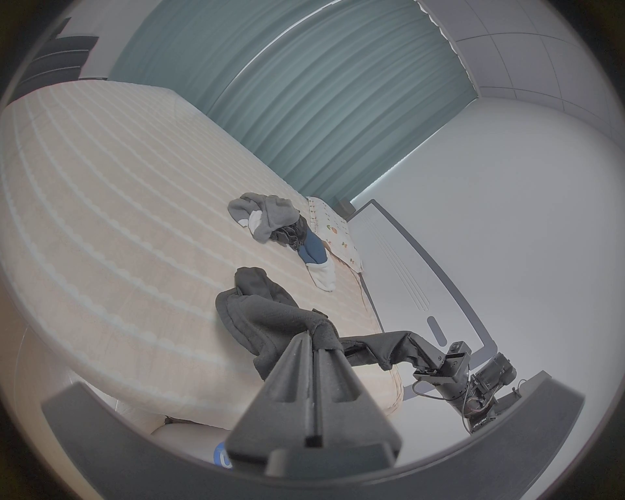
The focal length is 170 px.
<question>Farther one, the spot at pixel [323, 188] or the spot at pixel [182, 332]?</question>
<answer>spot at pixel [323, 188]</answer>
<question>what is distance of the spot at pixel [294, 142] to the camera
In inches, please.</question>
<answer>55.9</answer>
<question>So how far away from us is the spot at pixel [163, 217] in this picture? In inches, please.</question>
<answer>12.1</answer>
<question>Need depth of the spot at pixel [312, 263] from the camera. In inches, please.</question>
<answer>25.9</answer>
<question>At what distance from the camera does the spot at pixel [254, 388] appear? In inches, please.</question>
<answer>9.5</answer>
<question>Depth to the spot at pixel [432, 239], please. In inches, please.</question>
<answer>34.4</answer>
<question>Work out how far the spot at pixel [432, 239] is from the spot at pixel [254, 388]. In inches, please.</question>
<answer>42.8</answer>
